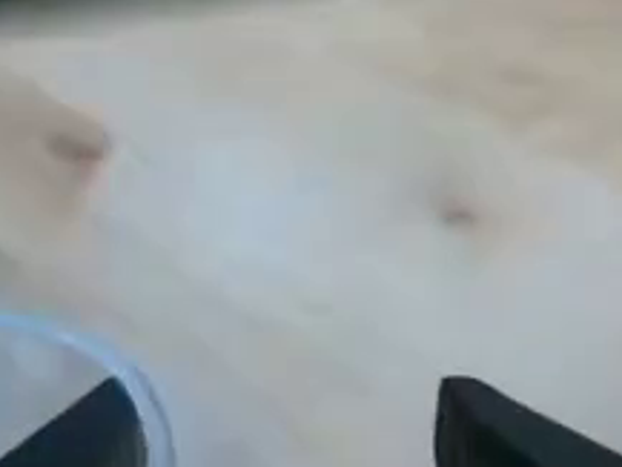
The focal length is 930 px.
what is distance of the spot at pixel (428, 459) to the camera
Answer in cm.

The camera is 21.0 cm from the spot at pixel (428, 459).

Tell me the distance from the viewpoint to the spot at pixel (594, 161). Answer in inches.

The depth is 8.3 in.

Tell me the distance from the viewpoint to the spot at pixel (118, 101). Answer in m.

Estimated at 0.251 m.

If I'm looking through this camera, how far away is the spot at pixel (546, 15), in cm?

That's 22.0 cm.

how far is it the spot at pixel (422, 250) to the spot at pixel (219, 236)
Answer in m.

They're about 0.052 m apart.

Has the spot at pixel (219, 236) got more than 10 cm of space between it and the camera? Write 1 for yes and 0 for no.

1

